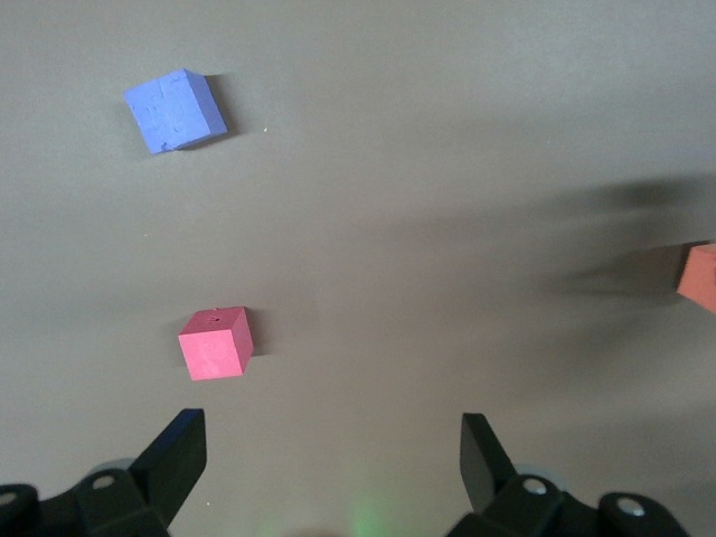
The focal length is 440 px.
Is the fingertip distance to the blue block shorter than 75 cm?

Yes.

